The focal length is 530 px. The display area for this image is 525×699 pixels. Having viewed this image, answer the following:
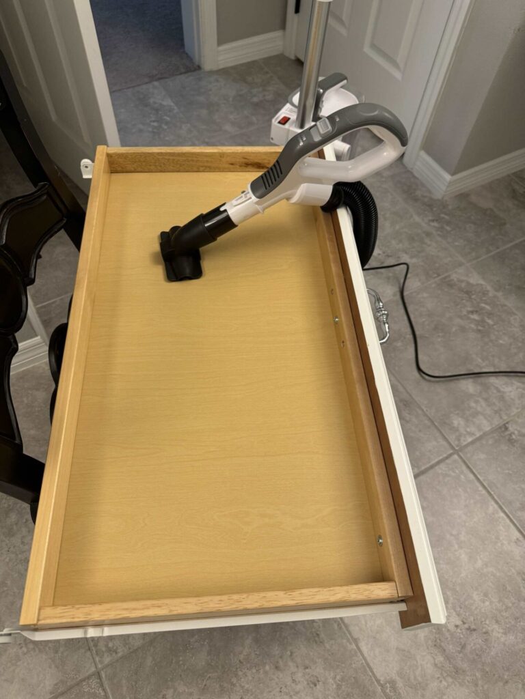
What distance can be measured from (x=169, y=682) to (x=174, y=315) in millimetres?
806

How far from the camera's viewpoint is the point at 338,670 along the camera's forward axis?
1157 millimetres

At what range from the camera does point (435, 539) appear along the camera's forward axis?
133 cm

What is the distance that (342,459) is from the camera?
2.48 feet

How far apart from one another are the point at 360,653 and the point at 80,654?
0.62 m

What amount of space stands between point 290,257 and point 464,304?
1.00 metres

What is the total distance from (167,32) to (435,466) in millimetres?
2473

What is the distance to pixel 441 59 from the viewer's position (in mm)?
1780

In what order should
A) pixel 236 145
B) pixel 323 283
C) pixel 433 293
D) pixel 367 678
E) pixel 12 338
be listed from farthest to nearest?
pixel 236 145 → pixel 433 293 → pixel 367 678 → pixel 323 283 → pixel 12 338

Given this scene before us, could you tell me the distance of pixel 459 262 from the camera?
187 cm

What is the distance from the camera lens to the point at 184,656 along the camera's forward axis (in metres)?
1.16

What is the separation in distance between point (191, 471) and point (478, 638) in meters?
0.90

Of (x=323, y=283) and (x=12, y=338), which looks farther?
(x=323, y=283)

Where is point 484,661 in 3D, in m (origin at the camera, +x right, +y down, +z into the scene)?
(0.50, 0.70, 1.19)

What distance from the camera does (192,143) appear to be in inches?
85.8

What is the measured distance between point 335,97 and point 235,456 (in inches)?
27.6

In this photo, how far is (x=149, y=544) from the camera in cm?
68

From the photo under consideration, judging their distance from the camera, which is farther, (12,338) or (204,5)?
(204,5)

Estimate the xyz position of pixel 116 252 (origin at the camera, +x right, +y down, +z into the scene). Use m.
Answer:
(-0.26, -0.17, 0.95)

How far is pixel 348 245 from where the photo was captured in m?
0.88

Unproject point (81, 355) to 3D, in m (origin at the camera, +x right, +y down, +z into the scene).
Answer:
(-0.27, 0.01, 0.79)

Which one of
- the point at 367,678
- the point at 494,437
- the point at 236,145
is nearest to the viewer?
the point at 367,678

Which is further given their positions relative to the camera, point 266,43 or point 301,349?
point 266,43
